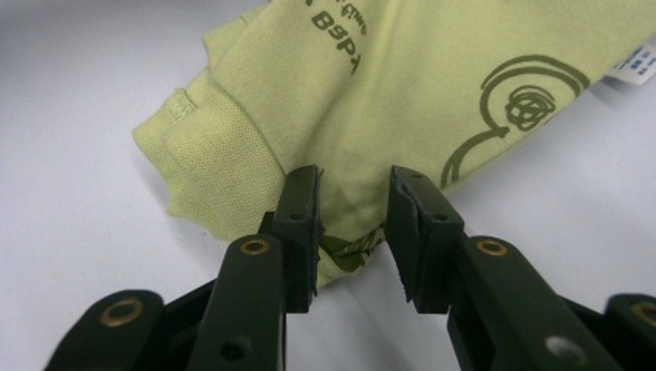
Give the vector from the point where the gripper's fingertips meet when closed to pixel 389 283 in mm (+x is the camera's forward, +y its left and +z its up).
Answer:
(3, -12, -27)

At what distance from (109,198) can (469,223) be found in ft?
0.46

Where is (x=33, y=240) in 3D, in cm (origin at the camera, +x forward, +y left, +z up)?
(13.1, 11.6, -2.2)

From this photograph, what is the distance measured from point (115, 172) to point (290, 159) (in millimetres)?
91

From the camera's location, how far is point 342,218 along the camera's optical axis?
0.309ft

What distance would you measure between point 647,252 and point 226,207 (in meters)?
0.14

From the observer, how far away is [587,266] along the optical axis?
4.40 inches

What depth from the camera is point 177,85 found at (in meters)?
0.15

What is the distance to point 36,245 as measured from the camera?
0.429 ft

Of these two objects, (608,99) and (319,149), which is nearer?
(319,149)

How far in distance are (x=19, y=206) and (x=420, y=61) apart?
16.3 cm

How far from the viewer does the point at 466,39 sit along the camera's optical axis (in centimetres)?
8.9

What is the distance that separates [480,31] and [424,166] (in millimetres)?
40

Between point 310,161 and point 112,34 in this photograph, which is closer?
point 310,161

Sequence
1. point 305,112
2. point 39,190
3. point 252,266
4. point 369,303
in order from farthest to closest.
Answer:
point 39,190
point 369,303
point 305,112
point 252,266

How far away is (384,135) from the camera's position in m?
0.09

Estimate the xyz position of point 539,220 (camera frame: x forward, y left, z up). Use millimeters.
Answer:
(118, -75, -12)

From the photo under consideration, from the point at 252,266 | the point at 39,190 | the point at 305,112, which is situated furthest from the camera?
the point at 39,190

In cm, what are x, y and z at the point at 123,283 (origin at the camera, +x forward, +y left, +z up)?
(12.3, 7.5, -3.6)

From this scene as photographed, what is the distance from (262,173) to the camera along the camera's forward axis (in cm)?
8.7

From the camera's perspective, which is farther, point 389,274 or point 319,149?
point 389,274

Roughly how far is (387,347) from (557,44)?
4.27 inches

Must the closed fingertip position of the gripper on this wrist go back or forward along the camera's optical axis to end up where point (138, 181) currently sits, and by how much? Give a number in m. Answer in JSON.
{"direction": "forward", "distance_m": 0.022}

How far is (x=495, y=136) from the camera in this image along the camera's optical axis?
0.09 m

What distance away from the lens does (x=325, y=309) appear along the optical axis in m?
0.11

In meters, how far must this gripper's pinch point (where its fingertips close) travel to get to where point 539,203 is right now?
0.07

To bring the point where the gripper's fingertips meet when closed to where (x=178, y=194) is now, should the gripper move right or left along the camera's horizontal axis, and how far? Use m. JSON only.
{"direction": "left", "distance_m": 0.050}
